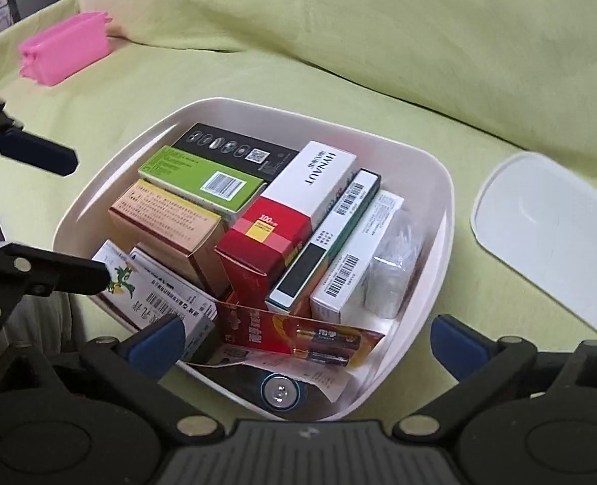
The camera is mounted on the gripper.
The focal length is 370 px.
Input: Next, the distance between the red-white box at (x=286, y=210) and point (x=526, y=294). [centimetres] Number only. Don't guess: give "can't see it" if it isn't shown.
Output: 26.6
